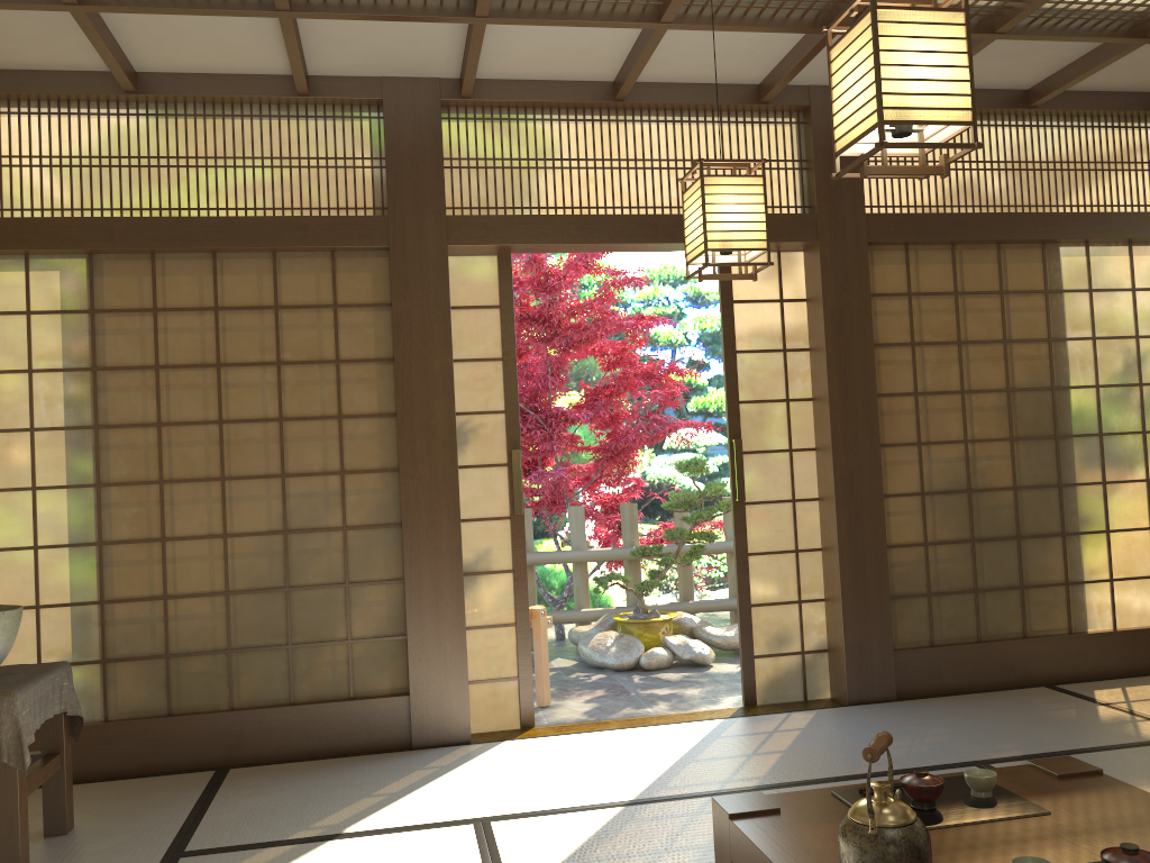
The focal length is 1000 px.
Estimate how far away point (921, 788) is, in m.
2.305
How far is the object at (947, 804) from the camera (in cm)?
238.0
